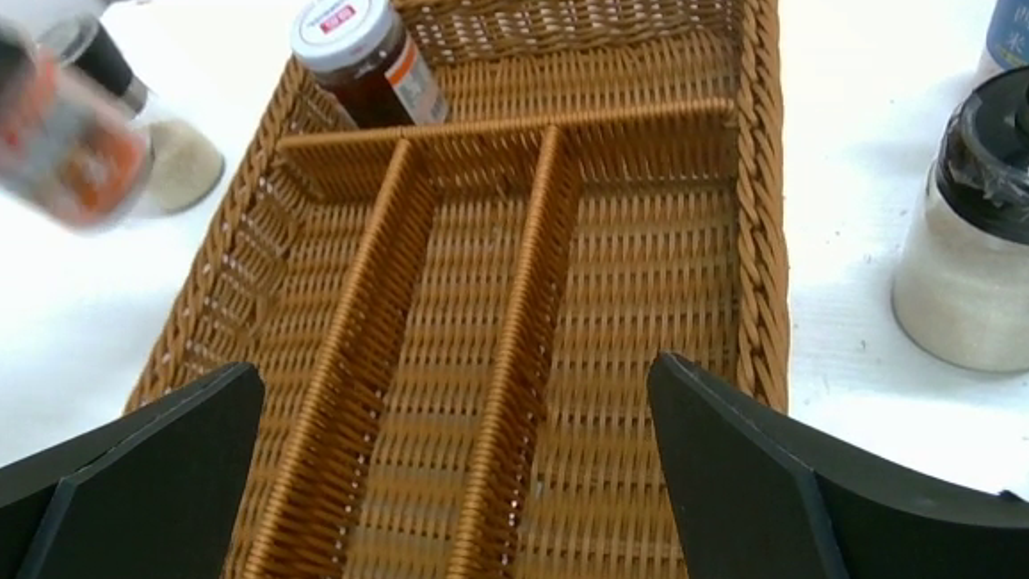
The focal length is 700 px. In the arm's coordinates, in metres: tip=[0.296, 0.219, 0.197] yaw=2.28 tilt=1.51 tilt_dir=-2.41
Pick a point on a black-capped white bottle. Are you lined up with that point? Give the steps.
Black-capped white bottle: pixel (990, 241)
Where the gripper would land if lowered straight down: (612, 567)
Error right in the image ≈ 0.145 m
Error up in the image ≈ 0.067 m
Image right, in the arm's axes = (cos(yaw), sin(yaw)) = (cos(2.28), sin(2.28)) = (-0.651, 0.759)
Image up, in the arm's axes = (-sin(yaw), cos(yaw)) = (-0.759, -0.651)
Move = error right · image right + error up · image up = 0.145 · (-0.651, 0.759) + 0.067 · (-0.759, -0.651) = (-0.145, 0.066) m
New position = tip + move = (0.296, 0.219) + (-0.145, 0.066) = (0.151, 0.285) m
Length of the move = √((-0.145)² + 0.066²) = 0.159 m
Lined up (within 0.02 m)? 0.159 ≥ 0.02, so no
